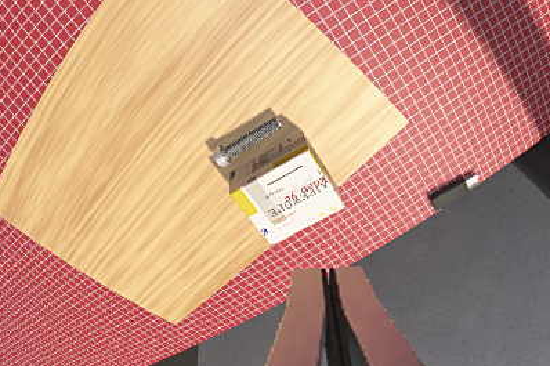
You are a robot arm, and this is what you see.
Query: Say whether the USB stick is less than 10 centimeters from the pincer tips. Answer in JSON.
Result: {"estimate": false}
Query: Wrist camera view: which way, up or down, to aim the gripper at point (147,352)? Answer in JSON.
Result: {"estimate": "down"}
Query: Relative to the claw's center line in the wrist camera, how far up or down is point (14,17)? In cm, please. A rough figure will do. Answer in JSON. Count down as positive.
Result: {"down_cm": -9}
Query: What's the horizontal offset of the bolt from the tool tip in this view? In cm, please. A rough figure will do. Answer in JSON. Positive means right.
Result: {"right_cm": -4}
